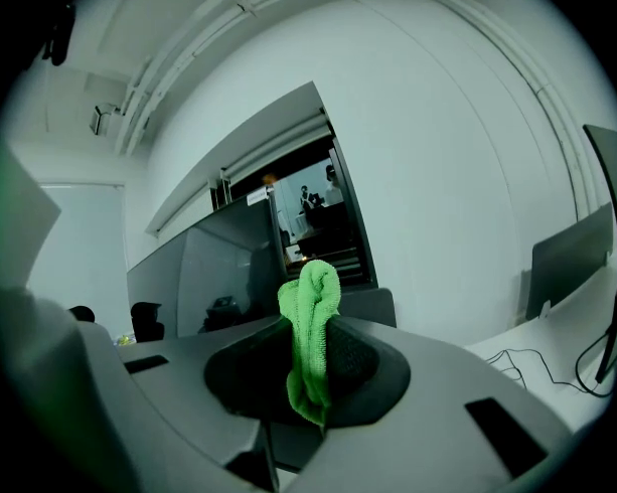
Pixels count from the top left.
Let me check the distance from the green cloth seen at [309, 300] to the spot at [397, 142].
Answer: 0.499 m
Let me check the distance from the spot at [283, 101] to the spot at [191, 257].
Answer: 0.717 m
Let me check the distance from the spot at [299, 318] to the spot at [421, 131].
Answer: 0.563 m
Let me check the distance from the spot at [263, 194] to the spot at [397, 294].
Answer: 0.450 m
Can you tell me whether the spot at [263, 194] or the spot at [283, 101] is closer to the camera?
Answer: The spot at [263, 194]
farther from camera: the spot at [191, 257] or the green cloth seen at [309, 300]?
Answer: The spot at [191, 257]
Depth estimate for the spot at [397, 142], please.
Answer: 0.352 m
